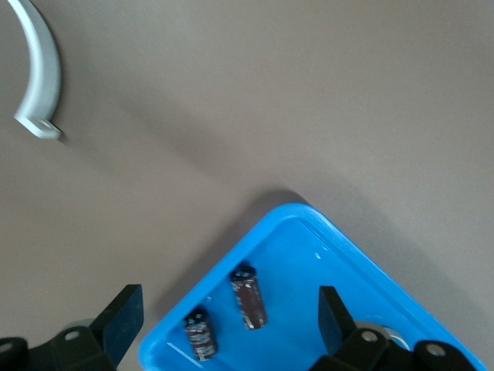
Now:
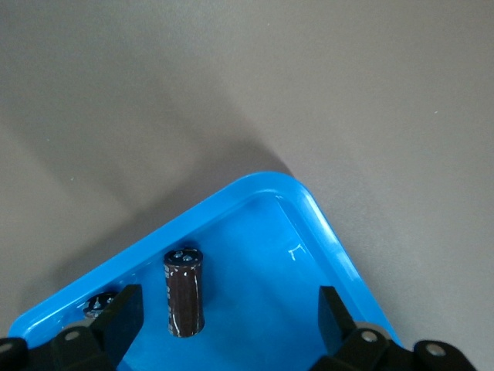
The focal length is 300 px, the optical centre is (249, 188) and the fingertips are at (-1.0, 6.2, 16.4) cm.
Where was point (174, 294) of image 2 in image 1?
[243, 301]
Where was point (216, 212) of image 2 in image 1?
[258, 239]
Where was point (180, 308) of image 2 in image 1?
[249, 309]
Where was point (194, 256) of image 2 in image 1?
[250, 272]
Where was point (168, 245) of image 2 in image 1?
[232, 269]
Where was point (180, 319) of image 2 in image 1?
[251, 317]
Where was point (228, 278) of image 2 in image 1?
[276, 282]
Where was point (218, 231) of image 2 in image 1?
[262, 251]
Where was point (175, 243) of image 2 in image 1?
[235, 266]
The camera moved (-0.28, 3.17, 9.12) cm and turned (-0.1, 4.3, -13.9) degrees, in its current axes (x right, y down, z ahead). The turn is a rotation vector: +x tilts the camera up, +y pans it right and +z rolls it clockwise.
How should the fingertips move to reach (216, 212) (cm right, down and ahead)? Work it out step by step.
Same point in image 1: (258, 239)
Lens distortion: small
With the camera's turn undone = (258, 239) rotated by (0.1, -4.3, 13.9) degrees = (223, 237)
Shift in y = 237 - 212 = 25 px
Pixels from centre = 237 - 188 = 49 px
Depth = (focal length · move down - pixels from centre · move ahead) / shift = (300 · 3.17 - 49 · 9.12) / 25 = (951 - 446.88) / 25 = 504.12 / 25 = 20.2 cm
Right of the camera = (x - centre x) · depth / focal length = (216 - 249) · 20.2 / 300 = -2.2 cm
Down from the camera = (y - centre y) · depth / focal length = (212 - 188) · 20.2 / 300 = 1.6 cm
Offset = (right, down, depth) - fingertips = (-2.2, 1.6, 20.2) - (-1.0, 6.2, 16.4) = (-1.2, -4.6, 3.8) cm
Would closing now pinch that exact spot? no
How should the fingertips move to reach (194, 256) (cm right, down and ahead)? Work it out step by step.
Same point in image 1: (250, 272)
Lens distortion: small
With the camera's turn undone = (250, 272) rotated by (0.1, -4.3, 13.9) degrees = (207, 267)
Shift in x = 207 - 194 = 13 px
Pixels from centre = 207 - 249 = -42 px
Depth = (focal length · move right - pixels from centre · move ahead) / shift = (300 · (-0.28) - (-42) · 9.12) / 13 = (-84 - (-383.04)) / 13 = 299.04 / 13 = 23.0 cm
Right of the camera = (x - centre x) · depth / focal length = (194 - 249) · 23.0 / 300 = -4.2 cm
Down from the camera = (y - centre y) · depth / focal length = (256 - 188) · 23.0 / 300 = 5.2 cm
Offset = (right, down, depth) - fingertips = (-4.2, 5.2, 23.0) - (-1.0, 6.2, 16.4) = (-3.2, -1.0, 6.6) cm
Would closing now pinch that exact spot? no
